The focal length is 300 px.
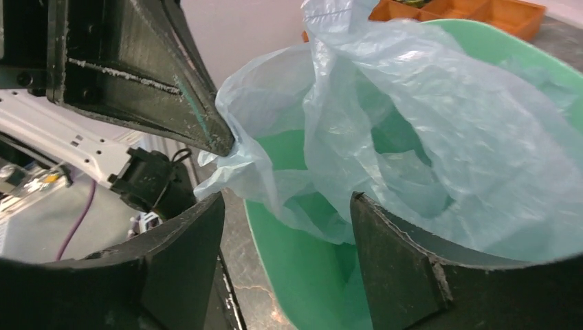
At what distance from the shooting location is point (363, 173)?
0.172 m

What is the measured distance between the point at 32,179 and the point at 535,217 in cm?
99.1

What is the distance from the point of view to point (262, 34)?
0.719 metres

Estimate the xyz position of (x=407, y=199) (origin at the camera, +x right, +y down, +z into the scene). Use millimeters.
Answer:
(66, 19, 168)

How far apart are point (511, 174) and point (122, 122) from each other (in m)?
0.181

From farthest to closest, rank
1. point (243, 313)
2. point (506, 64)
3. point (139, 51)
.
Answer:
1. point (243, 313)
2. point (506, 64)
3. point (139, 51)

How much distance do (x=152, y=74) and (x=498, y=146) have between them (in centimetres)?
16.1

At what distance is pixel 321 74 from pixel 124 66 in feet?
0.318

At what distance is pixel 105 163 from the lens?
16.60 inches

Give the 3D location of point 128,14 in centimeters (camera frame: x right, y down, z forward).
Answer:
(-7.3, -6.9, 13.4)

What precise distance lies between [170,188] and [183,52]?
1.275ft

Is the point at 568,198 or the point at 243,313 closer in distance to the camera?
the point at 568,198

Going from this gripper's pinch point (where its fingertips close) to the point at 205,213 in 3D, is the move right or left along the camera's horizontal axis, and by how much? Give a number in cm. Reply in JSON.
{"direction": "left", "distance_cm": 3.2}

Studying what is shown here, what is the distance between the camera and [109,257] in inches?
2.81

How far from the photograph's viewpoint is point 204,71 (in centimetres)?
14.7

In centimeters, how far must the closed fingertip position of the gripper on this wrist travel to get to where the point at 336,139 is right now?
4.9

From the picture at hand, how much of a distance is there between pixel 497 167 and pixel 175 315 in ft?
0.467

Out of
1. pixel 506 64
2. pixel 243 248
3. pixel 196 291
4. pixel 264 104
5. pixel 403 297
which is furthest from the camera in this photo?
pixel 243 248

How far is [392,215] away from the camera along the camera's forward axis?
0.109m

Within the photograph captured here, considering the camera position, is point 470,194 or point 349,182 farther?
point 349,182

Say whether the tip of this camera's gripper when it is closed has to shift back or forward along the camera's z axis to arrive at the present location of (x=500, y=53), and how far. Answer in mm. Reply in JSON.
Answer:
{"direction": "forward", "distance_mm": 59}

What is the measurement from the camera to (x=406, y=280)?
81 millimetres

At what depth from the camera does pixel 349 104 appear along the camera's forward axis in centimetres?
16.7

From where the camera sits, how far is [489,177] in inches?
5.36

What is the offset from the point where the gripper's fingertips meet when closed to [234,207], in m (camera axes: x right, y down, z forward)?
(-0.095, 0.055, 0.369)

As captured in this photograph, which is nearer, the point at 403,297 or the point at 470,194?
the point at 403,297

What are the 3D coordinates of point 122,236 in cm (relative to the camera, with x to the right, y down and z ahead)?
(-32.0, 13.5, 56.4)
